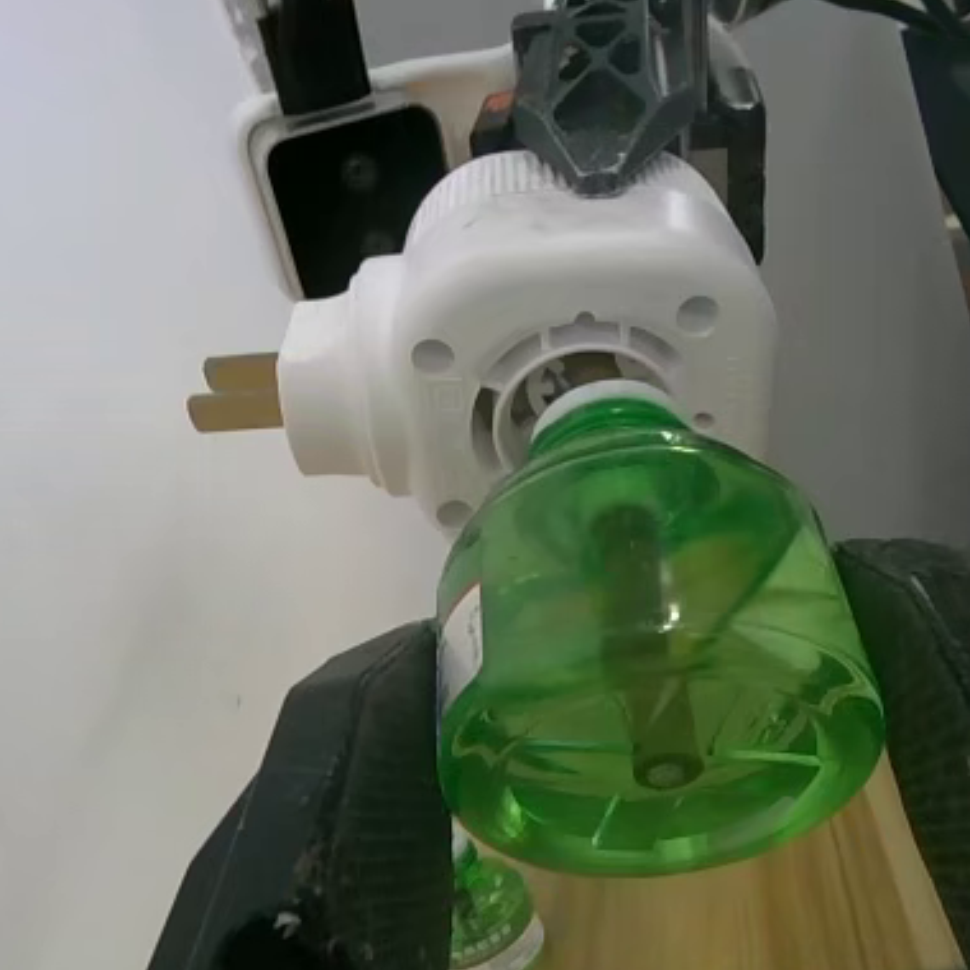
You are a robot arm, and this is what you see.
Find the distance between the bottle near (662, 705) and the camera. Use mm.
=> It's 91 mm away.
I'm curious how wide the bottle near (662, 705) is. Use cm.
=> Looks like 4.0 cm.
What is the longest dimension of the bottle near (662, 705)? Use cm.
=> It's about 5.7 cm long.
